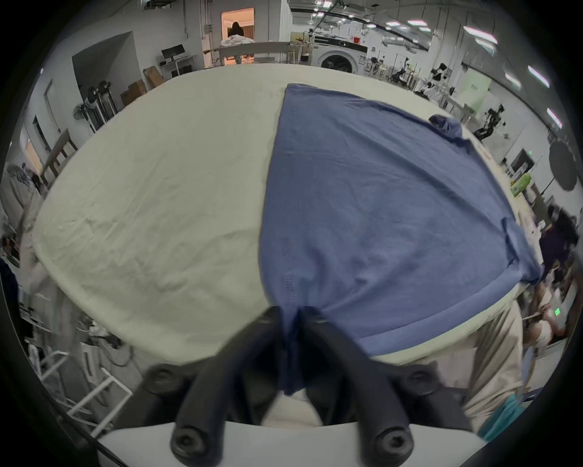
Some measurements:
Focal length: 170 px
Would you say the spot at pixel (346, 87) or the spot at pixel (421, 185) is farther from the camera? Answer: The spot at pixel (346, 87).
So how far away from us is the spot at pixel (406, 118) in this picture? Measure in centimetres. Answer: About 29.7 centimetres.
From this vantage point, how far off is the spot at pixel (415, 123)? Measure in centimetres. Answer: About 29.7 centimetres.
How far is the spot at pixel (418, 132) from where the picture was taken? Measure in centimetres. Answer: About 28.2 centimetres.
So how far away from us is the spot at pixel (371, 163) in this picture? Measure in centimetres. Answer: About 19.2 centimetres.
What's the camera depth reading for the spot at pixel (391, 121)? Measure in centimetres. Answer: About 27.9 centimetres.
